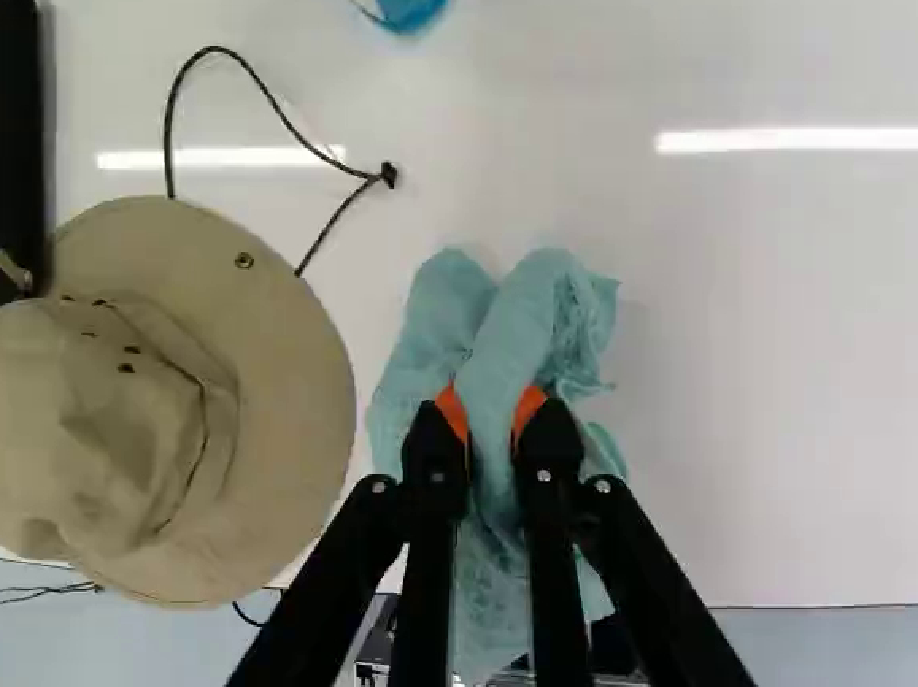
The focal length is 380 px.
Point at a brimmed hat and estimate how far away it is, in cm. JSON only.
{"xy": [293, 387], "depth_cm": 27.3}
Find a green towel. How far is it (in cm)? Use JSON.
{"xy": [515, 318], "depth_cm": 14.8}
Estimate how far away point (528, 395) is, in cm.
13.9
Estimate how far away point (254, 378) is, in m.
0.274
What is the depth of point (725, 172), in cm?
25.7
